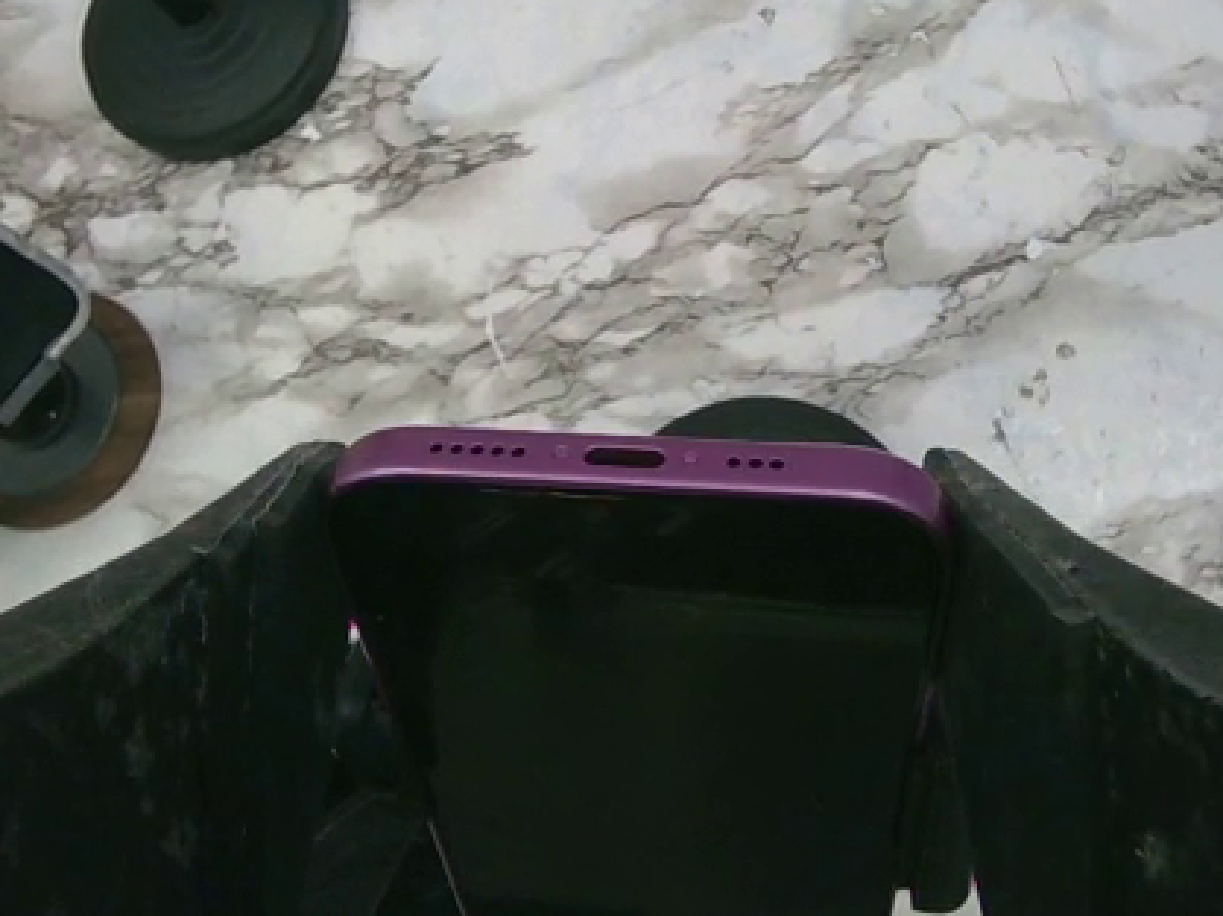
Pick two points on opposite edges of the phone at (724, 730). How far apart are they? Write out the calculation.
Real span ≈ 6.6 cm
Edge pixels: (390, 716), (916, 739)
Apparent span = √((916 − 390)² + (739 − 716)²) = 527 px
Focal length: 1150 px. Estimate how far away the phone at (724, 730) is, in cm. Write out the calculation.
Distance = focal length × real span ÷ apparent span = 1150 × 6.6 ÷ 527 = 14.4 cm
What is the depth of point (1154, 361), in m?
0.379
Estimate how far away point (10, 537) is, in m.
0.431
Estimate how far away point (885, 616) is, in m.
0.124
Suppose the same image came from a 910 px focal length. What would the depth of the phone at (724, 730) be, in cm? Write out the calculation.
Distance = focal length × real span ÷ apparent span = 910 × 6.6 ÷ 527 = 11.4 cm
